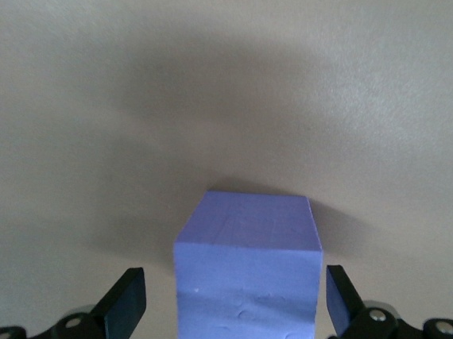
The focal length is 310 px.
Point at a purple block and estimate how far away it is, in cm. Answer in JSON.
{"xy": [248, 249], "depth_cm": 12.6}
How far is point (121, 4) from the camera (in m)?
0.156
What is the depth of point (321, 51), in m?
0.157
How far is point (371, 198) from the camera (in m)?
0.175
